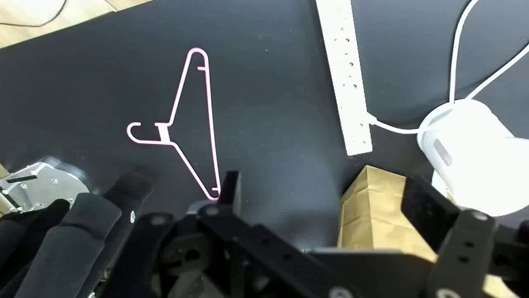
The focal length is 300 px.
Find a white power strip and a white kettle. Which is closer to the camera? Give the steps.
White power strip: at (347, 78), depth: about 55.0 cm
White kettle: at (471, 166), depth: about 47.9 cm
Depths: 47.9 < 55.0
Answer: white kettle
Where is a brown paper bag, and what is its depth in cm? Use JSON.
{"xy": [371, 207], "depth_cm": 58.4}
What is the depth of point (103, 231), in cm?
50.0
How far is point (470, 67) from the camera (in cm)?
53.9
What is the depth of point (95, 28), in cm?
56.5
